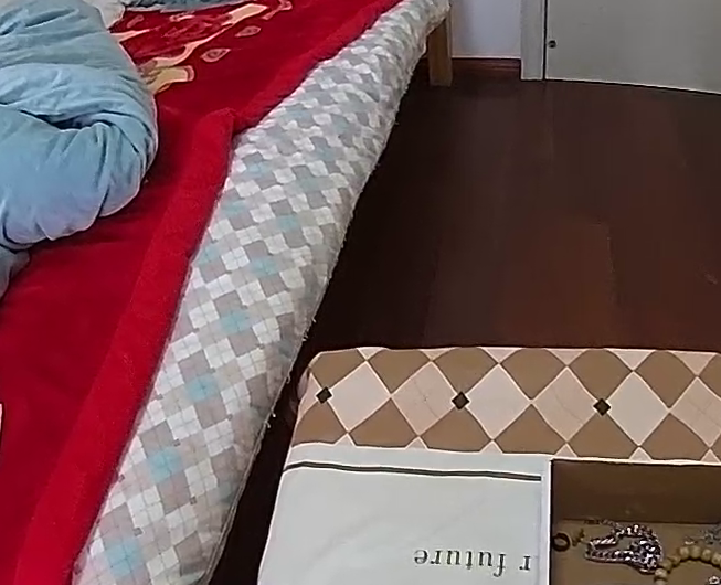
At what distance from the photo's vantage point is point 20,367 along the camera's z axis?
2.021 ft

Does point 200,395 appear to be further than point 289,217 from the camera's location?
No

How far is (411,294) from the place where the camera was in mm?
1383

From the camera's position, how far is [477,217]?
156.9 cm

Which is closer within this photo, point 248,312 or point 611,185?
point 248,312

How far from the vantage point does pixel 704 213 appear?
1.503m

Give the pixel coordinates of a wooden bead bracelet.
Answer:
[711, 560]

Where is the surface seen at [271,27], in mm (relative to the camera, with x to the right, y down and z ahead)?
(-214, -591, 1421)

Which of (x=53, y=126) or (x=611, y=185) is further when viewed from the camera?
(x=611, y=185)

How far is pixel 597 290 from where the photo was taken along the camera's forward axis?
1.322 metres

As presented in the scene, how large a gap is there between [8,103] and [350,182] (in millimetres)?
492

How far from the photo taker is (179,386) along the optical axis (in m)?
0.605

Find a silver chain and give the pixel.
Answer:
[623, 543]

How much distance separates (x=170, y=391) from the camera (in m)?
0.598

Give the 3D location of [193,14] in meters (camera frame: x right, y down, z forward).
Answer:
(-0.462, -0.745, 1.668)

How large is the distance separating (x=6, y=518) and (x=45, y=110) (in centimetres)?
51.2

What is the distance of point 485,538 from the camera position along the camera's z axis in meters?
0.460

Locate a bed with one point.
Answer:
[176, 251]

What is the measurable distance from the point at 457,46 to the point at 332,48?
1.129 meters

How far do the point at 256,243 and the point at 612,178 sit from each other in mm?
1191
